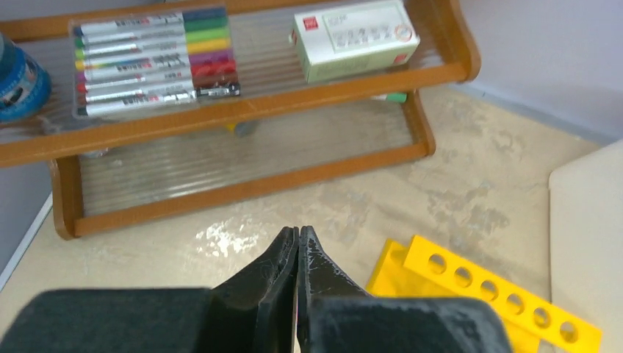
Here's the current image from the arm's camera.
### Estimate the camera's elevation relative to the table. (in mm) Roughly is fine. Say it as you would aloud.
Four hundred thirty-three millimetres

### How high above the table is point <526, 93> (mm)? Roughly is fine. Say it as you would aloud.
Twenty millimetres

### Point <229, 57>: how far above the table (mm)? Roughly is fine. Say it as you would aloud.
One hundred sixty-seven millimetres

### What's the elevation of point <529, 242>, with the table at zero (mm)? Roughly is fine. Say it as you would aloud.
Zero millimetres

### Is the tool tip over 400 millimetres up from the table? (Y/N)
N

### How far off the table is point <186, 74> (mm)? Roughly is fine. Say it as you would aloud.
One hundred sixty-six millimetres

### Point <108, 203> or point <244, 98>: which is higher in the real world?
Point <244, 98>

